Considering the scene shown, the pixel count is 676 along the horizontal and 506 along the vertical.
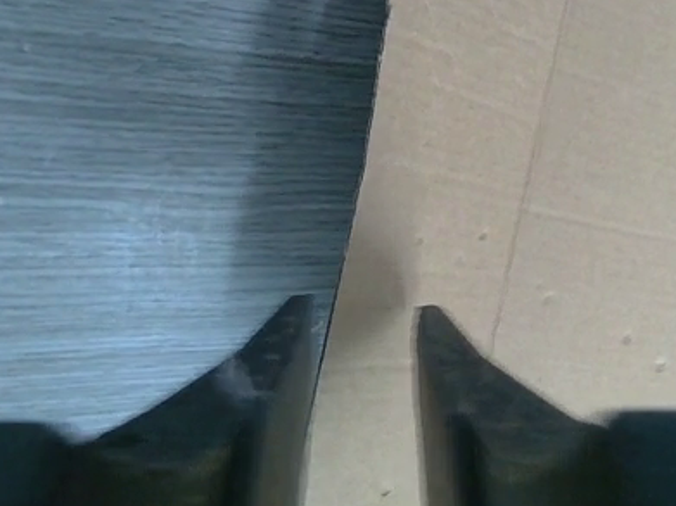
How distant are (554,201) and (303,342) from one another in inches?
4.65

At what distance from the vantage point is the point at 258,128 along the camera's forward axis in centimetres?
17.7

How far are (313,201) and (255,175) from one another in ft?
0.06

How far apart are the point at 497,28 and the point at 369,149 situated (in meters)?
0.05

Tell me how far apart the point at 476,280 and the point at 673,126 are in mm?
80

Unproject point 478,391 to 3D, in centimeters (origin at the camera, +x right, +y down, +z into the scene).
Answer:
(1.9, 1.9, 9.2)

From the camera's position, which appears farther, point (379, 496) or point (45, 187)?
point (379, 496)

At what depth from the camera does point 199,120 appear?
17.1 centimetres

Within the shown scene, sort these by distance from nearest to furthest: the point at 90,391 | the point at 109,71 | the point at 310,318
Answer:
1. the point at 310,318
2. the point at 109,71
3. the point at 90,391

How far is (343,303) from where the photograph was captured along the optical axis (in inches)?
8.14

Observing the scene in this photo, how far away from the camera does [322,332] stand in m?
0.21

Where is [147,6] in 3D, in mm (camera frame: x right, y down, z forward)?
(-43, -57, 154)

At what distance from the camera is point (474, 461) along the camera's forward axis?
62 millimetres

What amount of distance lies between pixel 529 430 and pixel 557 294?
156 mm

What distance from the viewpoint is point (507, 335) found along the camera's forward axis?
0.738 ft

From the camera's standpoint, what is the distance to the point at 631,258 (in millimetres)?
228

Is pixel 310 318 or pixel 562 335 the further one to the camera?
pixel 562 335

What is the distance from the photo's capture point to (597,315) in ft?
0.77

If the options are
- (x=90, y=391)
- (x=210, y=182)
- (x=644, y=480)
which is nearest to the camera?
(x=644, y=480)

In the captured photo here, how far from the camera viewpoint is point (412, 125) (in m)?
0.18

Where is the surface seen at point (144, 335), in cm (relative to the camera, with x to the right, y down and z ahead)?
(-5.6, 2.4, 19.9)

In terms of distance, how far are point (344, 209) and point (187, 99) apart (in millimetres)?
55

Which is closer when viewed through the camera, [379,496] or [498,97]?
[498,97]
